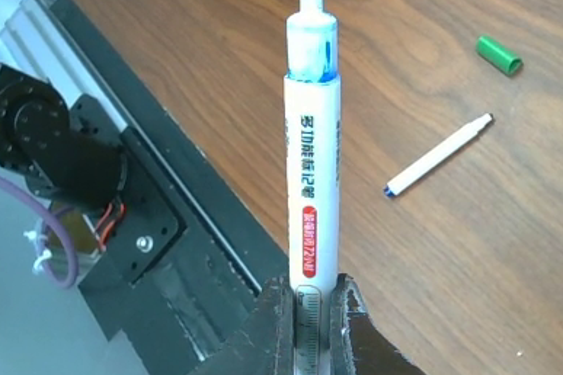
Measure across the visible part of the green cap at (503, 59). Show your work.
Real size ≈ 3.5 cm
Opposite edges: (476, 39), (518, 70)
Size in pixels = sqrt((518 - 476)^2 + (70 - 39)^2) = 52 px
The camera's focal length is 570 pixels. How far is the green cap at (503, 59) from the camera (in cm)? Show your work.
Depth = focal length * real size / size in pixels = 570 * 3.5 / 52 = 38.4 cm
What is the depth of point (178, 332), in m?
0.442
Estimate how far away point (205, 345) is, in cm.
42.9
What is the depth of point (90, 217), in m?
0.497
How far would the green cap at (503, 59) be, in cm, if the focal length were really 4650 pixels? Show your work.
Depth = focal length * real size / size in pixels = 4650 * 3.5 / 52 = 313.0 cm
